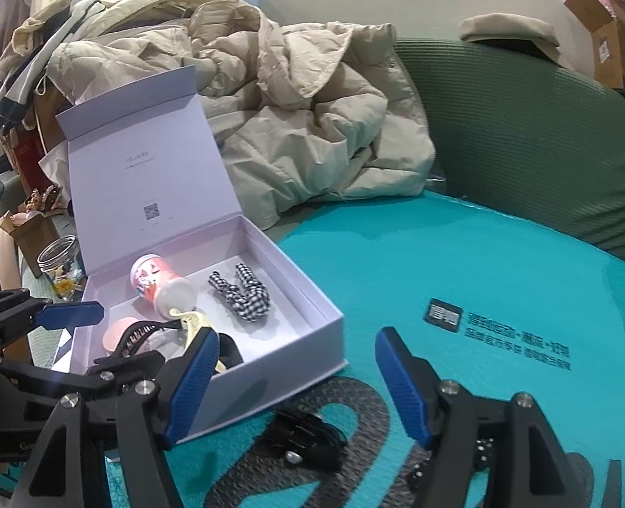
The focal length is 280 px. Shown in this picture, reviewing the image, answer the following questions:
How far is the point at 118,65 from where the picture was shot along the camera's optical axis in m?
0.281

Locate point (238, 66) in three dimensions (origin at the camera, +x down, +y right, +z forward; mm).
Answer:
(-337, -127, 408)

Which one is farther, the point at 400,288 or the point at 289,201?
the point at 289,201

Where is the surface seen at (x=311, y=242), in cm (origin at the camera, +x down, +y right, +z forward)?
(-1.6, -0.2, 39.0)

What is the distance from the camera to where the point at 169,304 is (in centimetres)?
25.2

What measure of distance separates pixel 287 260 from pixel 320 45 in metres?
0.440

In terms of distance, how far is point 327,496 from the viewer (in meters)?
0.136

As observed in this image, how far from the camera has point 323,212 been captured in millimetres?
464

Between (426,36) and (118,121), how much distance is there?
582 millimetres

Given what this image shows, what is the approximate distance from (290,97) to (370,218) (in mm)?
227

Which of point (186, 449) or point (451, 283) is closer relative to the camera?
point (186, 449)

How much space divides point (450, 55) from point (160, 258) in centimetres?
58.1

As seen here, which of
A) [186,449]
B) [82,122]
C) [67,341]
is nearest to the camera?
[186,449]

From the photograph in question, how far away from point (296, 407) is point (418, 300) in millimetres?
168

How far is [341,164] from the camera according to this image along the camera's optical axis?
0.417 metres

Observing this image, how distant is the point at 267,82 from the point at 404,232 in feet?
1.048

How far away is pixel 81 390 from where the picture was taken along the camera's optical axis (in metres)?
0.076

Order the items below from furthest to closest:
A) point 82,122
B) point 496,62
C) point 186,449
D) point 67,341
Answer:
point 496,62
point 82,122
point 67,341
point 186,449

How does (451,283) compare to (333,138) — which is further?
(333,138)

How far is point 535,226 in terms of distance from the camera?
0.387 metres

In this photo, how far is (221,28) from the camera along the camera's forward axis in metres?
0.446

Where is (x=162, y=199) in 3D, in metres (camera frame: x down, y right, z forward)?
(-0.070, -0.191, 0.317)

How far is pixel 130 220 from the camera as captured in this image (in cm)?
29.8
